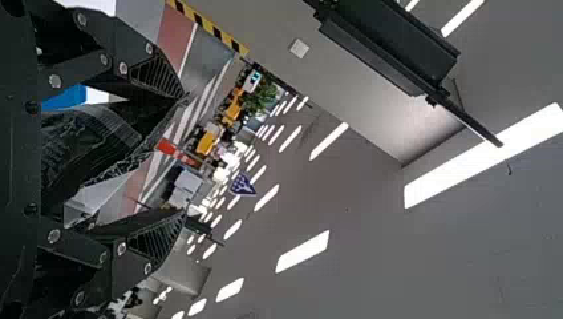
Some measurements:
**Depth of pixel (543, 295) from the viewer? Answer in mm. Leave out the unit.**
1327

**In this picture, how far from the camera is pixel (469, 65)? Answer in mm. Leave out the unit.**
2896

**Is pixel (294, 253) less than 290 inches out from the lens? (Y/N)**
Y

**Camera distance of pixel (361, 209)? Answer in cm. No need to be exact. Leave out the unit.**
314

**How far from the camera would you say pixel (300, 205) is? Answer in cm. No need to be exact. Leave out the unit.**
476

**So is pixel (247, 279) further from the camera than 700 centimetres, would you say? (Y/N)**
N

